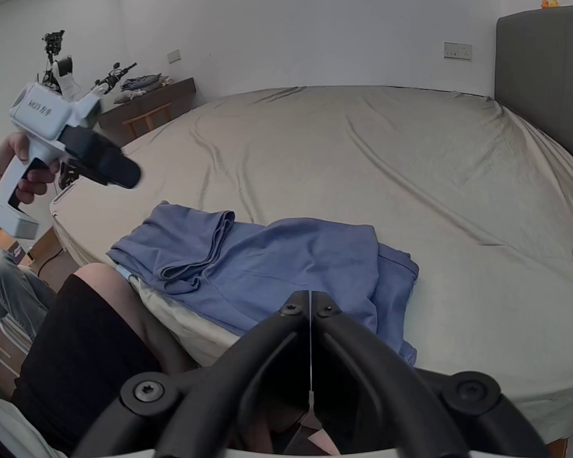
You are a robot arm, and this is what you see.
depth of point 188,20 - 124.8 cm
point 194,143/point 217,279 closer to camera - Point 217,279
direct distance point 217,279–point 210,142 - 65.0 cm
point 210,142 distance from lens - 77.2 cm
